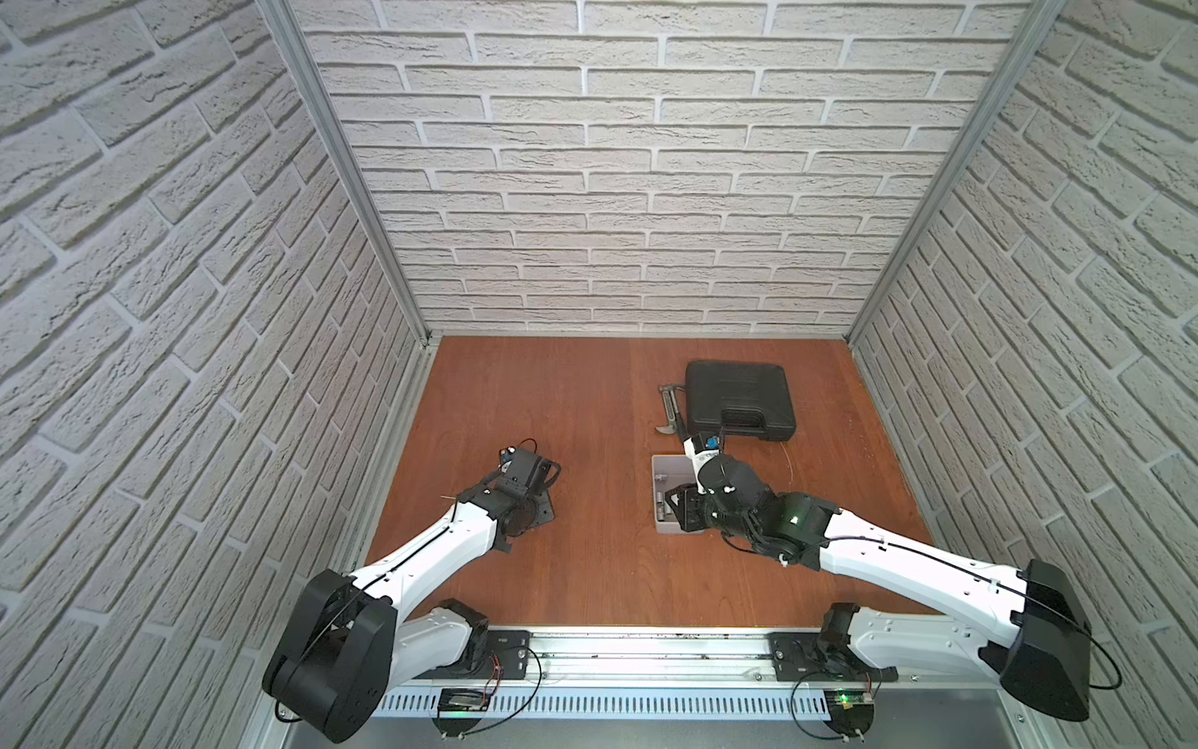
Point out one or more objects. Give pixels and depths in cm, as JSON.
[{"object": "grey metal pipe wrench", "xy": [668, 392], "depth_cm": 110.4}, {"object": "black plastic tool case", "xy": [724, 398], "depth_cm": 103.8}]
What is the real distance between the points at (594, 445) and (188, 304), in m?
0.71
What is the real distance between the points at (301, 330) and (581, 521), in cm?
61.6
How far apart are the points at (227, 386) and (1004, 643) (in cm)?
96.9
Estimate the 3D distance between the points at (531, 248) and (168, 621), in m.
0.87
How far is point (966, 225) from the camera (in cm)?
87.6
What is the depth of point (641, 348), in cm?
120.7
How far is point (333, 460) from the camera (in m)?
0.88
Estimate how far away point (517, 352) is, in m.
1.20
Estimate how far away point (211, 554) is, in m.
0.62
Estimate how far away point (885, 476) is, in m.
0.97
